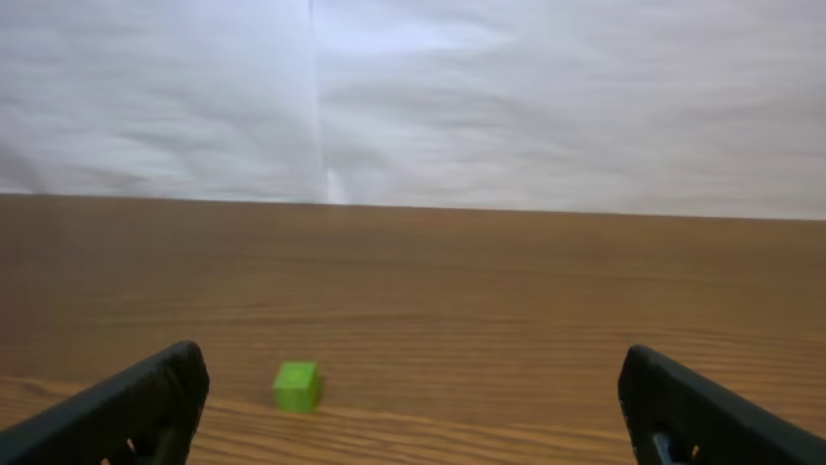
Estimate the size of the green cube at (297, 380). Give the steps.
Actual span ≈ 3.6 cm
Opposite edges: (297, 362), (297, 411)
Apparent span = 411 − 362 = 49 px
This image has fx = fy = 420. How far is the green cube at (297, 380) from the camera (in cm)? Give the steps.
Distance = focal length × actual span / apparent span = 420 × 3.6 / 49 = 30.9 cm
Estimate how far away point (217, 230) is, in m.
0.612
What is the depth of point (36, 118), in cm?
69.3
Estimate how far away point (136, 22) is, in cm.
59.7
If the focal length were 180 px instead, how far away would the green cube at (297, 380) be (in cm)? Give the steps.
Distance = focal length × actual span / apparent span = 180 × 3.6 / 49 = 13.2 cm
